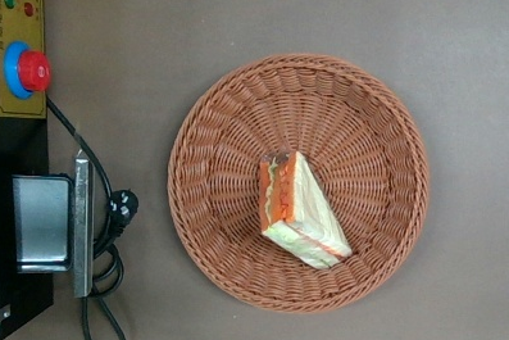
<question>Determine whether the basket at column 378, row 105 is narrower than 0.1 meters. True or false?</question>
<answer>false</answer>
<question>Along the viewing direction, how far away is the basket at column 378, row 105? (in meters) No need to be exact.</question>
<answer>0.55 meters from the camera.</answer>
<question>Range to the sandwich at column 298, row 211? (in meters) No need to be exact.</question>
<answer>The sandwich at column 298, row 211 sits about 0.49 meters away.</answer>
